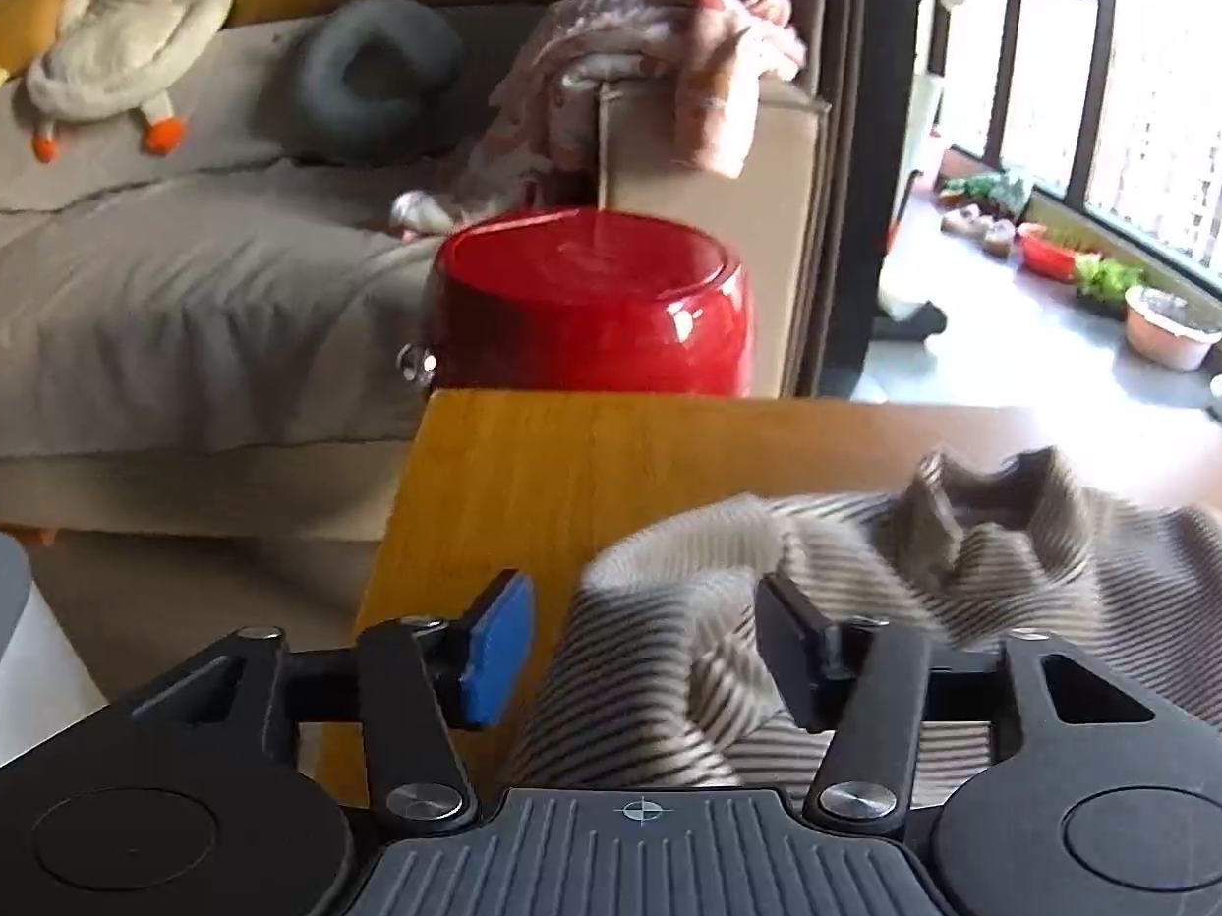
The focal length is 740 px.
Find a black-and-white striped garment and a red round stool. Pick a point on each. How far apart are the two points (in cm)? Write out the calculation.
Black-and-white striped garment: pixel (662, 690), depth ≈ 15.7 cm
Red round stool: pixel (563, 300), depth ≈ 44.9 cm
Offset across the image ≈ 14.0 cm
Depth offset = 44.9 − 15.7 = 29.2 cm
Distance = √(offset across the image² + depth offset²) = √(14.0² + 29.2²) = 32.4 cm
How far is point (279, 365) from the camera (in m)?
0.767
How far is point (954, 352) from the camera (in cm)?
175.5
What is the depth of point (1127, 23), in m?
2.110
